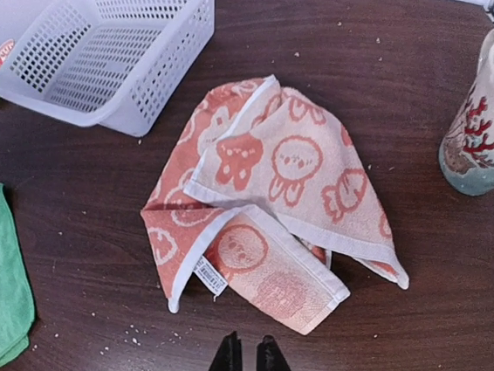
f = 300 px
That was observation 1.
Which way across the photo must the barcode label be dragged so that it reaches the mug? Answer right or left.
Right.
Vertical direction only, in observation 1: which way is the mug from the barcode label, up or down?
Up.
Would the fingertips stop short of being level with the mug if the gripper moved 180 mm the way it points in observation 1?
No.
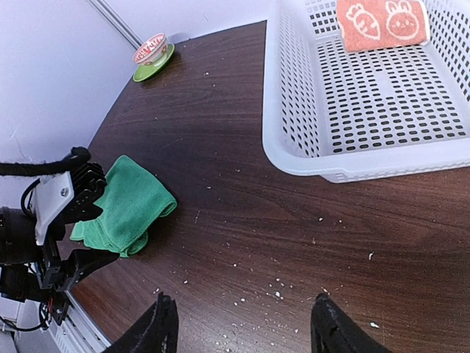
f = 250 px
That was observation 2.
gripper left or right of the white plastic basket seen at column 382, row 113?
Left.
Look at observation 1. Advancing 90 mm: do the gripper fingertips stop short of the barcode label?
Yes.
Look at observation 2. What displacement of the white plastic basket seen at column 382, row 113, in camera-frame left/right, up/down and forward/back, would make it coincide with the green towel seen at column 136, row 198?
336 mm to the left / 112 mm down / 98 mm forward.
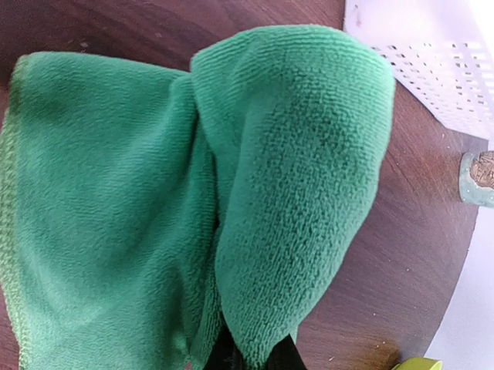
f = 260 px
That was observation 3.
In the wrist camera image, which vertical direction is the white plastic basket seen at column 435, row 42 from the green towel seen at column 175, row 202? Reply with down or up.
Up.
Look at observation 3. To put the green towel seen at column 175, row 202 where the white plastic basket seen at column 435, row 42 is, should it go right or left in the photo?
Right.
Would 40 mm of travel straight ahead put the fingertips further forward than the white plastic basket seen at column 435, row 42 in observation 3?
No.
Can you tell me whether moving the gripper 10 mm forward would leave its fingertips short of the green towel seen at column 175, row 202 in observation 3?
Yes.
